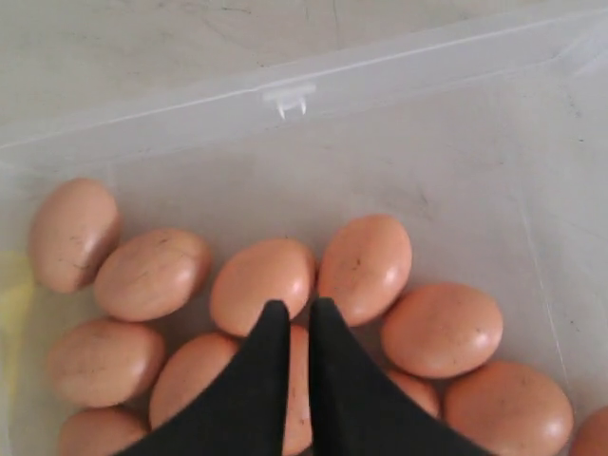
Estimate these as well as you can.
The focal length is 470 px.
Q1. How far must the jaws travel forward to reach the level of the brown egg @ (74, 232)? (Unit: centimeters) Use a full sentence.
A1. The remaining forward travel before the fingers are even with the brown egg @ (74, 232) is 11.1 cm.

Q2. hmm, the brown egg @ (74, 232)... left of my hand or right? Use a full sentence.
A2. With the gripper as reference, the brown egg @ (74, 232) sits to the left.

